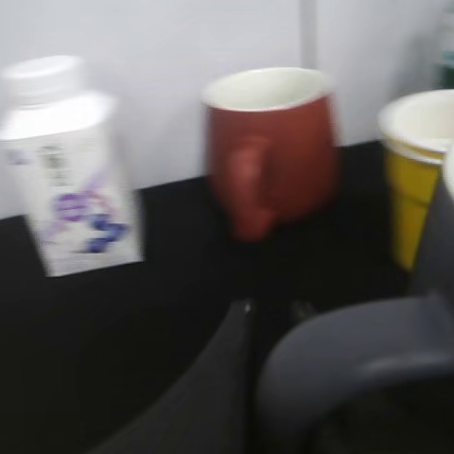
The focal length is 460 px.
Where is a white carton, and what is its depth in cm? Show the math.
Pixel: (66, 171)
Endpoints: (41, 58), (89, 270)
Size in the image = sqrt((89 - 41)**2 + (270 - 58)**2) = 217 px
Physical size ~ 12.4 cm
Distance = focal length * physical size / size in the image = 460 * 12.4 / 217 = 26.3 cm
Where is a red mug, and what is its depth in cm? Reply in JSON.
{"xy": [270, 148], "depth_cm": 26.2}
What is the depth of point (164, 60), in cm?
31.9
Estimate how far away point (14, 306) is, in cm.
26.3
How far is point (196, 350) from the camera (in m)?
0.222
